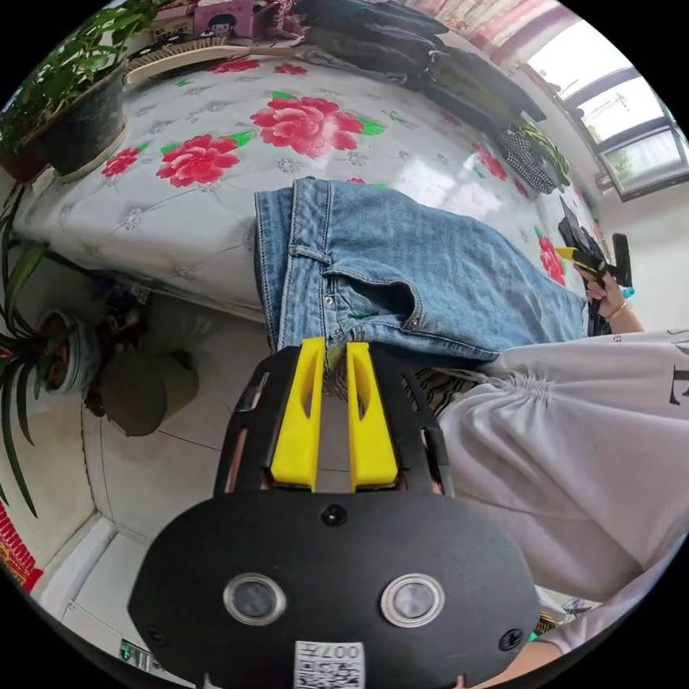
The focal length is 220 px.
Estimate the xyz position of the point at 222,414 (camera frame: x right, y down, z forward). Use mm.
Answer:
(-589, 341, 965)

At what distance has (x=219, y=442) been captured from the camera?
0.950 m

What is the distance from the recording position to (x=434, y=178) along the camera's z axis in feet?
1.222

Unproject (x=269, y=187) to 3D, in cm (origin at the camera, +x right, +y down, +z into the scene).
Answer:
(-10.7, -22.8, 26.7)

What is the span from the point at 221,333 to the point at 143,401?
509 millimetres

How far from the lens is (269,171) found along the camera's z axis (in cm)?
26.8

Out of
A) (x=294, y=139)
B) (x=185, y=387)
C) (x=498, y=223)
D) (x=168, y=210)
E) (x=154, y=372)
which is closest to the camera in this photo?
(x=168, y=210)

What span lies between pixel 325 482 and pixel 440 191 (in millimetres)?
1362

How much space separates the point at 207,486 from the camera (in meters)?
0.904

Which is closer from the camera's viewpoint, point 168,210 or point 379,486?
point 379,486

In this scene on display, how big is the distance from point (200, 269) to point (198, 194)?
0.114 m

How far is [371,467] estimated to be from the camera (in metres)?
0.064

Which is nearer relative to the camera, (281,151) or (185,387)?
(281,151)

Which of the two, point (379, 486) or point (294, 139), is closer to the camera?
point (379, 486)

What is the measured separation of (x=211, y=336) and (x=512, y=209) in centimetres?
128.4

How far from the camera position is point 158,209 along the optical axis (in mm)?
212

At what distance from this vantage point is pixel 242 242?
0.250m

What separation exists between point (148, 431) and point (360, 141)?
0.991 metres

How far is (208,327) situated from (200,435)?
53.8 centimetres

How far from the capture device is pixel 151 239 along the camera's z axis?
215 mm

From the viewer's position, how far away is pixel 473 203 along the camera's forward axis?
0.406 m

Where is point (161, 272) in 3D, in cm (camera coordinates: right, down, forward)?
(-27.4, -10.7, 25.8)

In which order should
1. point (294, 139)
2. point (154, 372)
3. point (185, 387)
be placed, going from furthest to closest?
point (185, 387) → point (154, 372) → point (294, 139)
